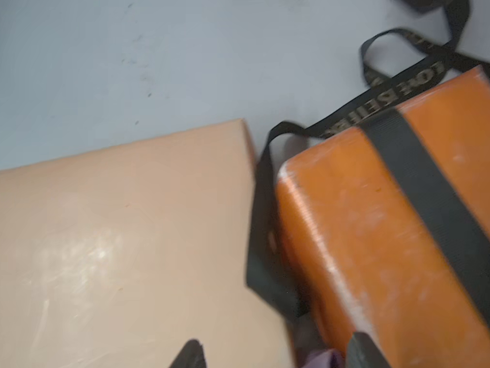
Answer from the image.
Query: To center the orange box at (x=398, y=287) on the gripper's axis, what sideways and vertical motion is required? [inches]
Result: Right: 2.6 inches / down: 0.9 inches
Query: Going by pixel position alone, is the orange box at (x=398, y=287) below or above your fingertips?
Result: Above
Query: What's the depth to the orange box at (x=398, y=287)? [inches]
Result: 5.7 inches
